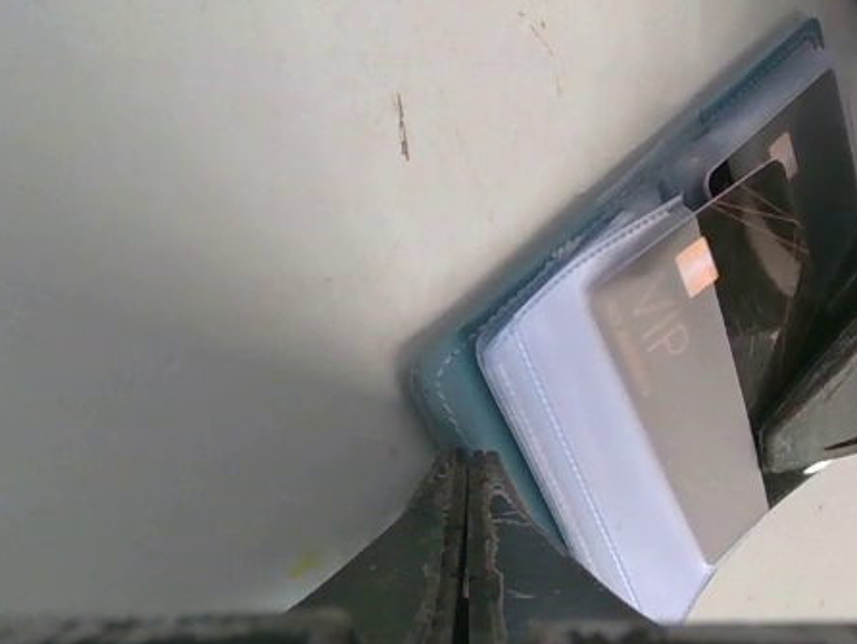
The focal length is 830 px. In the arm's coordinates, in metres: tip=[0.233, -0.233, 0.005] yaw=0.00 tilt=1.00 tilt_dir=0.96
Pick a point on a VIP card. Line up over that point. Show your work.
VIP card: at (686, 396)
Where the gripper would land: (450, 464)
Gap right in the image ≈ 0.059 m
Gap up in the image ≈ 0.008 m
Image right, in the arm's axes = (cos(yaw), sin(yaw)) = (cos(0.00), sin(0.00)) = (1.000, 0.000)
Image up, in the arm's axes = (-sin(yaw), cos(yaw)) = (0.000, 1.000)
Move = gap right · image right + gap up · image up = 0.059 · (1.000, 0.000) + 0.008 · (0.000, 1.000) = (0.059, 0.008) m
Target = tip + move = (0.233, -0.233) + (0.059, 0.008) = (0.292, -0.225) m
Length of the move = √(0.059² + 0.008²) = 0.060 m
Lined up to begin with (within 0.02 m)? 0.060 ≥ 0.02, so no
